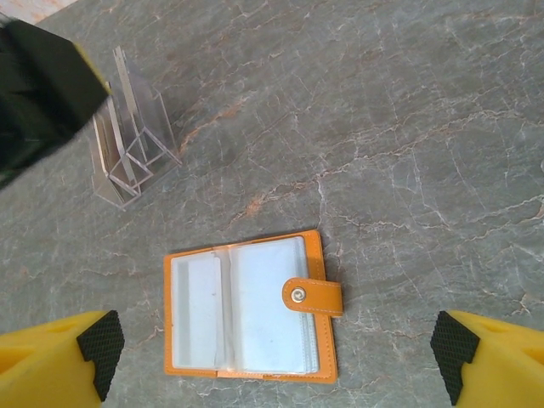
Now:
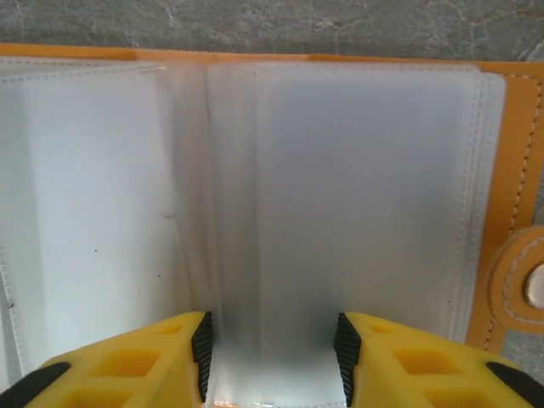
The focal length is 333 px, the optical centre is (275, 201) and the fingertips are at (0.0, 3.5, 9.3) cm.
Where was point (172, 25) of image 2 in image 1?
[222, 238]
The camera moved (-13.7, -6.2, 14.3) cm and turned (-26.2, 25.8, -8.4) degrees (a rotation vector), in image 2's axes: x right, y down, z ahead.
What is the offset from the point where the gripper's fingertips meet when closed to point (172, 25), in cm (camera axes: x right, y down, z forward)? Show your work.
Same point in image 1: (222, 238)
Lens distortion: small
With the camera's turn undone = (222, 238) rotated by (26.2, -25.8, 8.4) degrees = (36, 44)
Parallax in x = 36 - 172 = -136 px
Pixels from centre = 36 - 275 = -239 px
Depth = (focal length * move right - pixels from centre * move ahead) / parallax = (333 * (-13.7) - (-239) * 14.3) / (-136) = (-4562.1 - (-3417.7)) / (-136) = -1144.4 / (-136) = 8.4 cm
Right of the camera = (x - centre x) * depth / focal length = (172 - 275) * 8.4 / 333 = -2.6 cm
Down from the camera = (y - centre y) * depth / focal length = (25 - 201) * 8.4 / 333 = -4.4 cm
From the fingertips = (right, down, depth) - fingertips = (-2.6, -4.4, 8.4) - (0.0, 3.5, 9.3) = (-2.6, -7.9, -0.9) cm
Is that point where the fingertips would close? no
